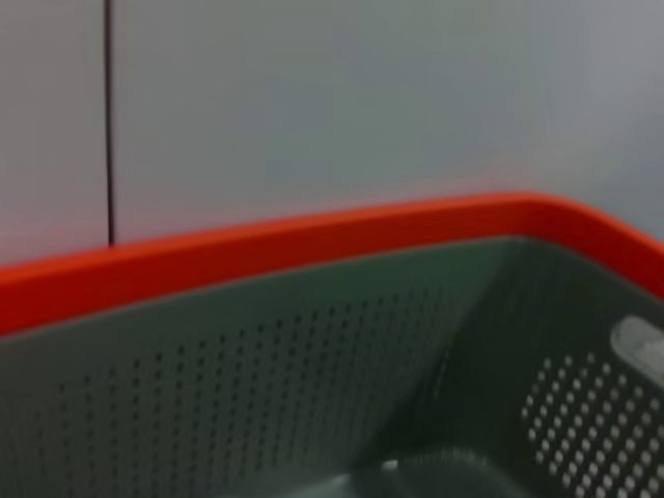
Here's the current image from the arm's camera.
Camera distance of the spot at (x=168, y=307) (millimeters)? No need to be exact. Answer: 268 mm
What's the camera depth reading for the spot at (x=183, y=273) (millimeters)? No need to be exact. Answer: 263 mm
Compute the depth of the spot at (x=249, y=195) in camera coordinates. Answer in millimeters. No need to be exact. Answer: 274 mm
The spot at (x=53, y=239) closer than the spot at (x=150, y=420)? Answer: Yes
